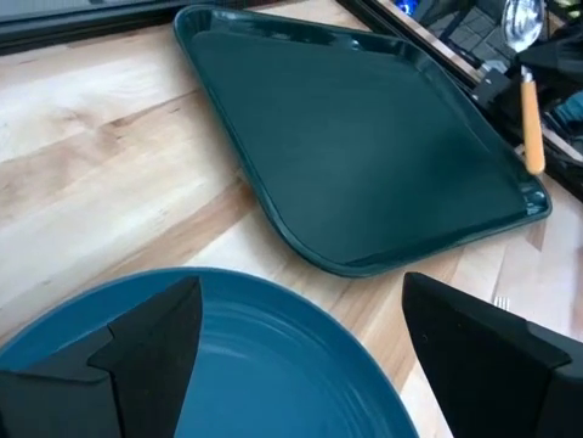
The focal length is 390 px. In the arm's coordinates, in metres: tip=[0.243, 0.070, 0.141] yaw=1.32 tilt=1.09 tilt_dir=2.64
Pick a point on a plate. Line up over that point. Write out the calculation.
Plate: pixel (239, 366)
Going straight down, the gripper lands at: (167, 418)
Gap right in the picture ≈ 0.039 m
Gap up in the picture ≈ 0.033 m
Picture right, in the arm's axes = (cos(yaw), sin(yaw)) = (cos(1.32), sin(1.32)) = (0.248, 0.969)
Picture up, in the arm's axes = (-sin(yaw), cos(yaw)) = (-0.969, 0.248)
Move = gap right · picture right + gap up · picture up = 0.039 · (0.248, 0.969) + 0.033 · (-0.969, 0.248) = (-0.022, 0.046) m
New position = tip + move = (0.243, 0.070) + (-0.022, 0.046) = (0.221, 0.116) m
Distance to move = √((-0.022)² + 0.046²) = 0.051 m
Already lined up (within 0.02 m)? 0.051 ≥ 0.02, so no
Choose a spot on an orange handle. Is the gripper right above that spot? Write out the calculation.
Orange handle: pixel (530, 122)
Going straight down, the gripper lands at: (167, 418)
Gap right in the picture ≈ 0.313 m
Gap up in the picture ≈ 0.292 m
Picture right, in the arm's axes = (cos(yaw), sin(yaw)) = (cos(1.32), sin(1.32)) = (0.248, 0.969)
Picture up, in the arm's axes = (-sin(yaw), cos(yaw)) = (-0.969, 0.248)
Move = gap right · picture right + gap up · picture up = 0.313 · (0.248, 0.969) + 0.292 · (-0.969, 0.248) = (-0.205, 0.376) m
New position = tip + move = (0.243, 0.070) + (-0.205, 0.376) = (0.038, 0.446) m
Distance to move = √((-0.205)² + 0.376²) = 0.428 m
Lined up (within 0.02 m)? 0.428 ≥ 0.02, so no
